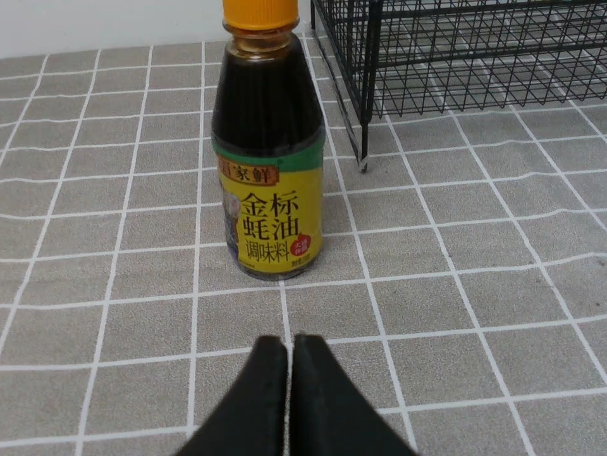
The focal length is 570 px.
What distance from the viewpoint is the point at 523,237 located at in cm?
34.0

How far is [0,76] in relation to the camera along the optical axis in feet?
1.645

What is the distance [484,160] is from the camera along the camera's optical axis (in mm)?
398

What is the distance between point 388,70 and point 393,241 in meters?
0.214

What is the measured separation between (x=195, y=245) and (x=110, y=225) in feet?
0.191

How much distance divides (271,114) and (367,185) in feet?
0.466

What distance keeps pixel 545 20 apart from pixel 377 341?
1.407 feet

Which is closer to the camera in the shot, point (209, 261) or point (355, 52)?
point (209, 261)

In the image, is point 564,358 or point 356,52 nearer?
point 564,358

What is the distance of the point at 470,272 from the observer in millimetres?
319

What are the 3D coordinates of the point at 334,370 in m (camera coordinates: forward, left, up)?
(0.098, -0.005, -0.024)

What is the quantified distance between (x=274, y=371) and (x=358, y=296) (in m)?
0.213

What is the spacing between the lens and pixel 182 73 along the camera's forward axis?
1.646 feet

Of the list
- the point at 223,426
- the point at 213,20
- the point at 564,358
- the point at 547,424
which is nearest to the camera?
the point at 223,426

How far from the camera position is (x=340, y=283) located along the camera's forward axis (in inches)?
12.34

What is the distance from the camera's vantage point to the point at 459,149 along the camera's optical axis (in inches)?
16.09

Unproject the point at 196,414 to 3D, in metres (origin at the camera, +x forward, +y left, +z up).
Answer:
(0.254, 0.048, -0.084)

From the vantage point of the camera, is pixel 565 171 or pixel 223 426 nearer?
pixel 223 426

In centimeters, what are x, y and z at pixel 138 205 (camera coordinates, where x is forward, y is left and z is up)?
(36.6, 10.7, 1.5)

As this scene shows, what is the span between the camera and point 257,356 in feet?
0.336

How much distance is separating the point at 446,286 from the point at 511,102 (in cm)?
20.7

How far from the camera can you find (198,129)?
435 millimetres

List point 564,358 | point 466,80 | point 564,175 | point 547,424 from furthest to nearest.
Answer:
point 466,80 > point 564,175 > point 564,358 > point 547,424
